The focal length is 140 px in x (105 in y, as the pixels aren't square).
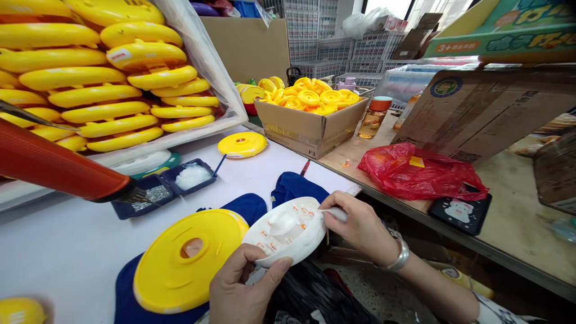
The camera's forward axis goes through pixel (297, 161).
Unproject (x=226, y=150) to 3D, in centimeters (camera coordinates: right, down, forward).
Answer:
(-25.4, -5.2, 50.9)

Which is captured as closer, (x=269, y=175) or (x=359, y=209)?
(x=359, y=209)

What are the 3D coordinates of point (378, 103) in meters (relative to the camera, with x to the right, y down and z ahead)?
(0.275, -0.257, 0.477)

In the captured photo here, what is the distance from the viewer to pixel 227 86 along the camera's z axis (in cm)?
49.5

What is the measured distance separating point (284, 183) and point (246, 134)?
0.329 m

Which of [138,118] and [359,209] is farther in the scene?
[138,118]

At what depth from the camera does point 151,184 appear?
409 millimetres

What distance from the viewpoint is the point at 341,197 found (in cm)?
20.1

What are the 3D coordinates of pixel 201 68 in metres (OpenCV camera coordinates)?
(-0.304, -0.391, 0.448)

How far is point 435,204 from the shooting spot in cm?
32.1

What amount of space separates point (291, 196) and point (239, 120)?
453 millimetres

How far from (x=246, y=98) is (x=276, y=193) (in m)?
0.718

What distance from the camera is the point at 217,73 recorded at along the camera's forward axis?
466 mm

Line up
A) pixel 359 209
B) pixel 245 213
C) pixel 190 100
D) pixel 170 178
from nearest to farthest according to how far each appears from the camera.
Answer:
1. pixel 359 209
2. pixel 245 213
3. pixel 170 178
4. pixel 190 100

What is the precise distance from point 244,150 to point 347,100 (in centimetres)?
39.9

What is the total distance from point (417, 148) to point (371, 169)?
240mm

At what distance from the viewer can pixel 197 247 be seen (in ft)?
0.844

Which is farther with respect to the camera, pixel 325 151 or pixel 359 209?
pixel 325 151

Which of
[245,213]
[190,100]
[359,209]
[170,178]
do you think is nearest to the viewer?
[359,209]

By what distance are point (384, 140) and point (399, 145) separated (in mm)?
237

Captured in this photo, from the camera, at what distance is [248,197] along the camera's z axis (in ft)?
1.261

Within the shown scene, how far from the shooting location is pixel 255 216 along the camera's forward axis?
1.079 ft

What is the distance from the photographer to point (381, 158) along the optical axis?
1.257ft
